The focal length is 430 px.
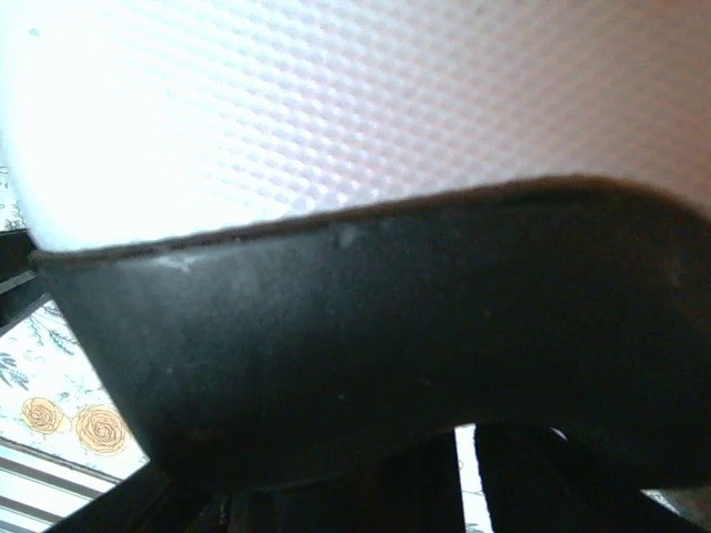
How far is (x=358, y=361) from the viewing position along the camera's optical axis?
5.5 centimetres

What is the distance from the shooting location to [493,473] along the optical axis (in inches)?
3.21

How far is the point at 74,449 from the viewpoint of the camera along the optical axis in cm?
28.3

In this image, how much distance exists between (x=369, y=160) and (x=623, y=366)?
42 millimetres

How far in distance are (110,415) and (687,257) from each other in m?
0.315

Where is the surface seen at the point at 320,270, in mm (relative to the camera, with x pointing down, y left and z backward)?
(0, 4, -51)

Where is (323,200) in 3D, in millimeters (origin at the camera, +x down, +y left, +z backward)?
(-8, 4, -51)

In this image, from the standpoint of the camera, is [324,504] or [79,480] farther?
[79,480]

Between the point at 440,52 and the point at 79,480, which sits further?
the point at 79,480

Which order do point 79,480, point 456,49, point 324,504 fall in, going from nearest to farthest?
point 456,49 → point 324,504 → point 79,480

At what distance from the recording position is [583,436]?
6.2cm

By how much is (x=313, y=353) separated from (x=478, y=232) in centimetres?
2.5

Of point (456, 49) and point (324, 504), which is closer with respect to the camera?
point (456, 49)

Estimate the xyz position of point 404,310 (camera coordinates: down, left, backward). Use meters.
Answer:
(0.005, -0.006, -0.052)

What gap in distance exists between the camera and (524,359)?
55 mm

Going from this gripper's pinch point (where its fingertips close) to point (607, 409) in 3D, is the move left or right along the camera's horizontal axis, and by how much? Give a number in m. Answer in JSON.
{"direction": "right", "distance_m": 0.032}

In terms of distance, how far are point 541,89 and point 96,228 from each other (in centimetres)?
5.4

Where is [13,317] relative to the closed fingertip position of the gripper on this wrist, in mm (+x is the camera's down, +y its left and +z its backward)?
(-17, 117, -48)

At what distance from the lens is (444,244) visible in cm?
5.0

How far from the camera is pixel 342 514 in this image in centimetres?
7.0

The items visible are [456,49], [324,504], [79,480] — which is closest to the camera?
[456,49]

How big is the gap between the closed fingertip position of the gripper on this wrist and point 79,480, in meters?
0.286

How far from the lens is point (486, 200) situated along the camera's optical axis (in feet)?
0.160

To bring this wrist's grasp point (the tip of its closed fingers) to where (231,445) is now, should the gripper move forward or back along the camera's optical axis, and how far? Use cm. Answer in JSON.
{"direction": "back", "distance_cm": 3.8}

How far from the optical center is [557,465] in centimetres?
6.1

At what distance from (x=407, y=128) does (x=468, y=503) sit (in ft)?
0.947
